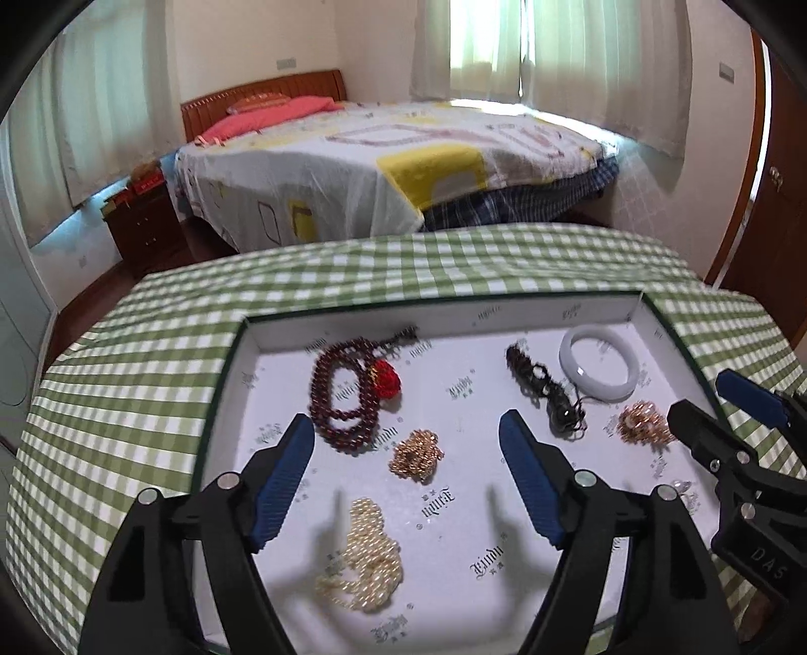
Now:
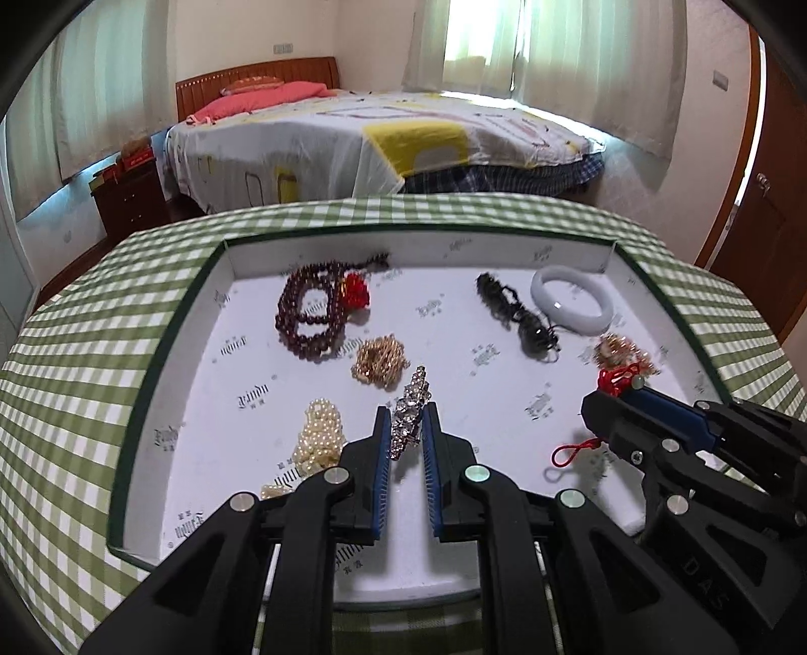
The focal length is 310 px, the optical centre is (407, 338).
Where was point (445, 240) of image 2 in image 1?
[473, 310]
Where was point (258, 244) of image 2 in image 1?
[281, 321]
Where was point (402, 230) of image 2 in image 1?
[429, 303]
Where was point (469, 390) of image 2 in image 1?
[500, 478]
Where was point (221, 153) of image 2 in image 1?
[232, 180]
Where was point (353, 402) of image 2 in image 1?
[393, 499]
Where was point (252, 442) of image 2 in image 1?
[301, 535]
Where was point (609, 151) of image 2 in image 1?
[622, 153]
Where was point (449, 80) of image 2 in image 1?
[457, 88]
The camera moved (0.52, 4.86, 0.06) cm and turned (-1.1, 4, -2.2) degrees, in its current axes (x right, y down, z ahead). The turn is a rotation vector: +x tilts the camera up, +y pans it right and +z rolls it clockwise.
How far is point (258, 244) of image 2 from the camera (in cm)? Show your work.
In image 1: (281, 321)
Lens distortion: too large to triangulate
Depth ≈ 19.6 cm
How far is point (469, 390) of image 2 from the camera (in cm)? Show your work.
In image 1: (500, 478)
Lens distortion: too large to triangulate
Depth ≈ 15.5 cm
